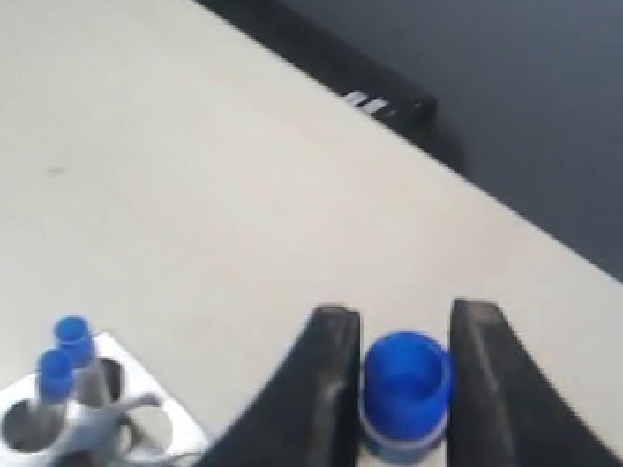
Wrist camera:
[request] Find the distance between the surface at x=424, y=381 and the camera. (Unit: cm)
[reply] 11
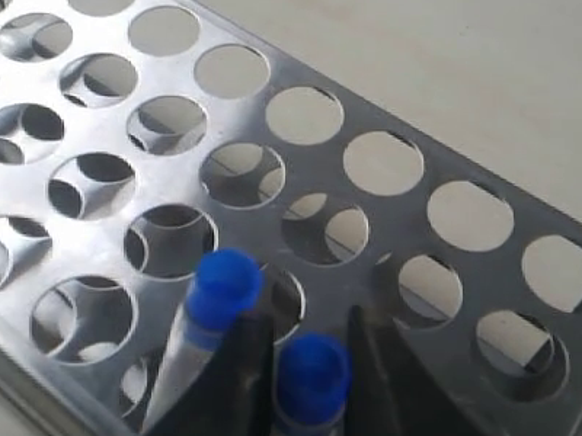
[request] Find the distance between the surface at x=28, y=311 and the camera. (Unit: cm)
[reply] 16
